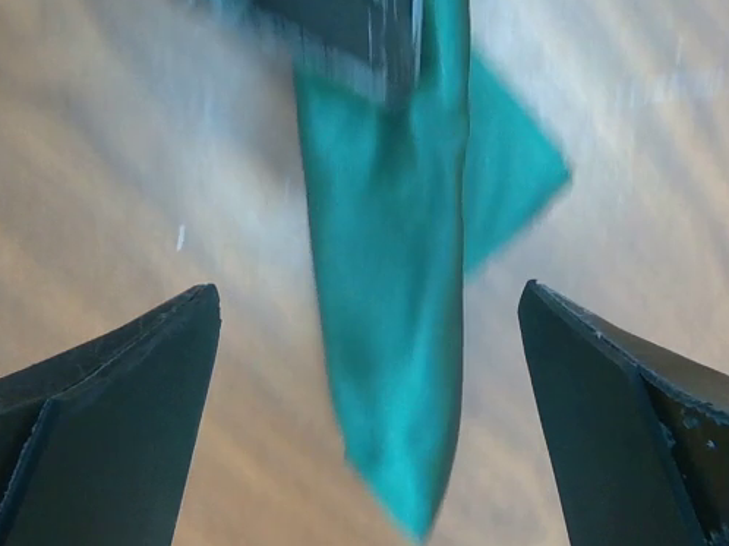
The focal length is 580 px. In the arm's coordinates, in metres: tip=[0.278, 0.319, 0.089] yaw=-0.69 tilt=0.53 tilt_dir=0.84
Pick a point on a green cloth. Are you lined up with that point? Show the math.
Green cloth: at (388, 196)
Going straight down, the gripper lands at: (365, 218)
Error right in the image ~ 0.008 m
Error up in the image ~ 0.008 m
Image right, in the arm's axes = (cos(yaw), sin(yaw)) = (cos(-0.69), sin(-0.69)) = (0.771, -0.637)
Image up, in the arm's axes = (-sin(yaw), cos(yaw)) = (0.637, 0.771)
Move = error right * image right + error up * image up = 0.008 * (0.771, -0.637) + 0.008 * (0.637, 0.771) = (0.011, 0.001) m
Goal = tip + move = (0.278, 0.319) + (0.011, 0.001) = (0.289, 0.320) m
Length of the move = sqrt(0.011**2 + 0.001**2) = 0.011 m
Lined up (within 0.02 m)? 0.011 < 0.02, so yes
